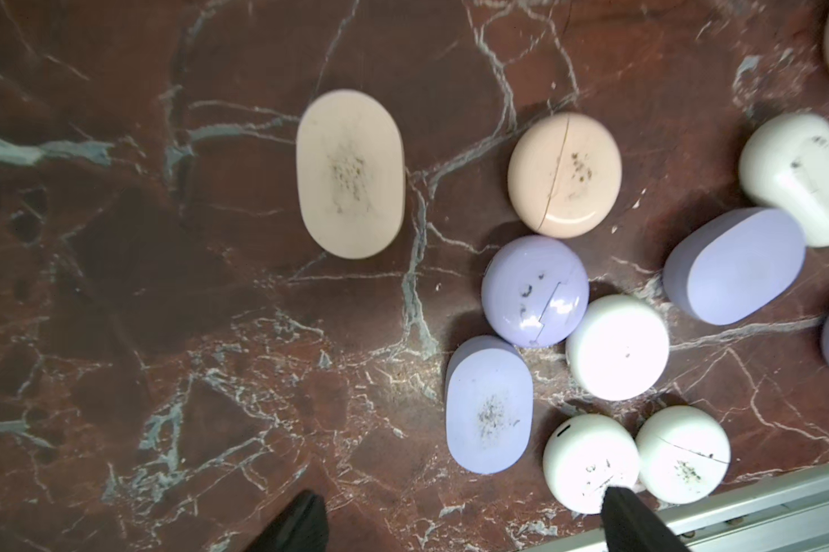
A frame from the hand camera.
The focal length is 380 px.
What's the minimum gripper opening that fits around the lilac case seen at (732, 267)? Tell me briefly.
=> 44 mm
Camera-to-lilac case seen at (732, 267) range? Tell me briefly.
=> About 171 mm.
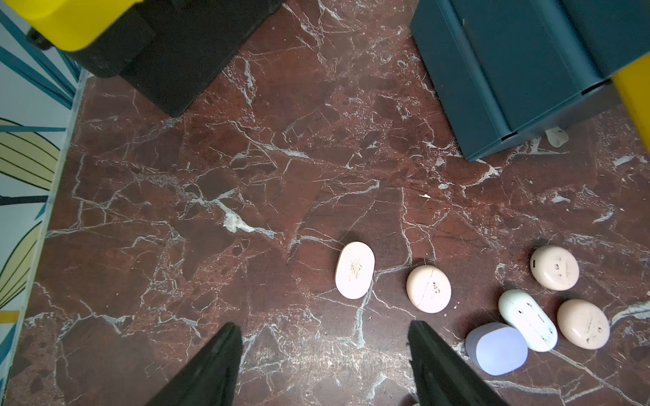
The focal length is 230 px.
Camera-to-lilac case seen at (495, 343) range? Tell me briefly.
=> About 248 mm.
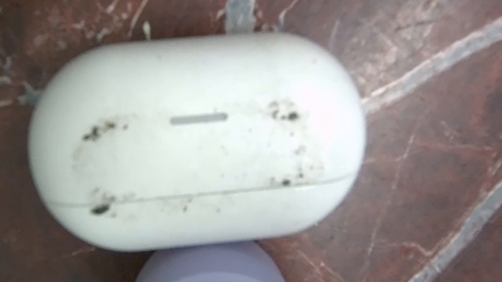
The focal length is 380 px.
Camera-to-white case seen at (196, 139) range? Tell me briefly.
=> About 68 mm.
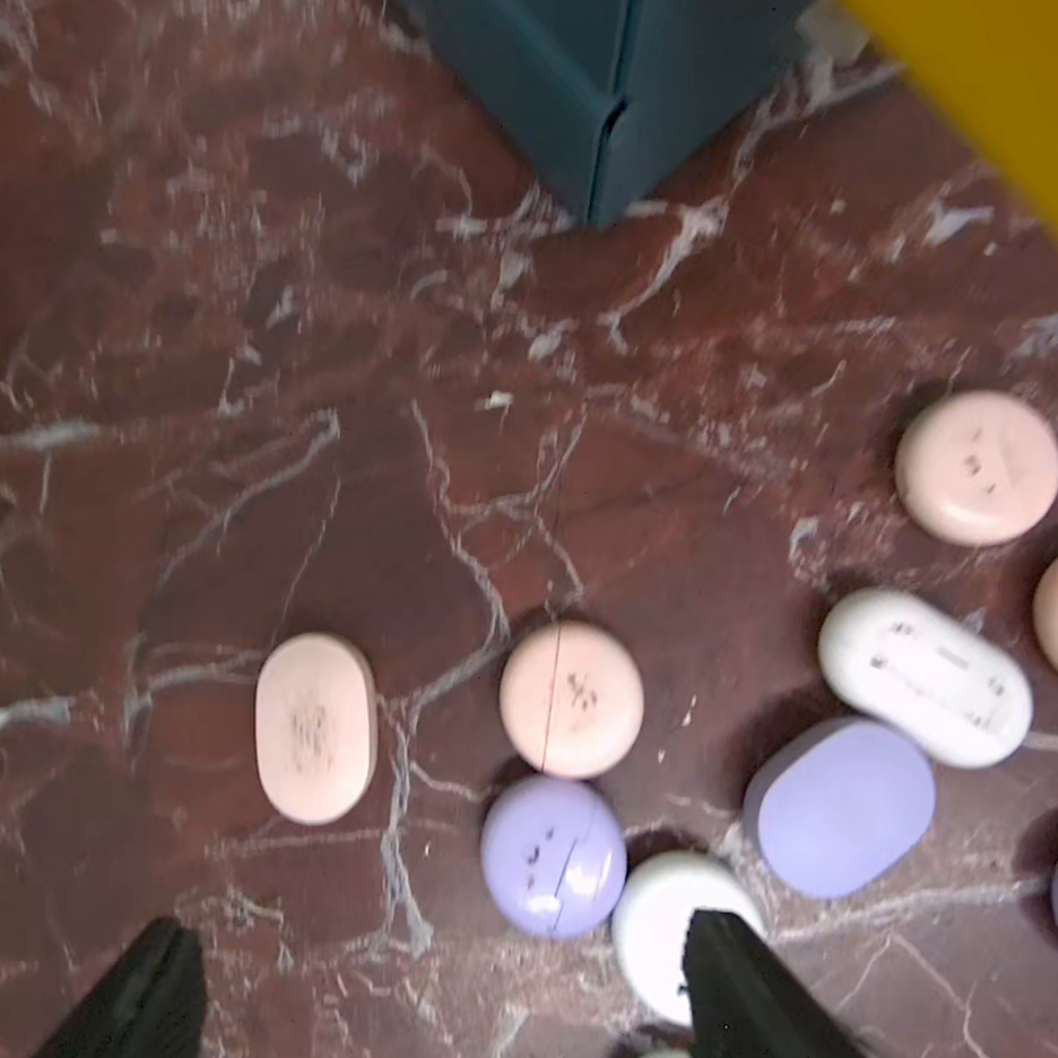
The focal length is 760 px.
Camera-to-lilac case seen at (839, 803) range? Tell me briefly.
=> About 245 mm.
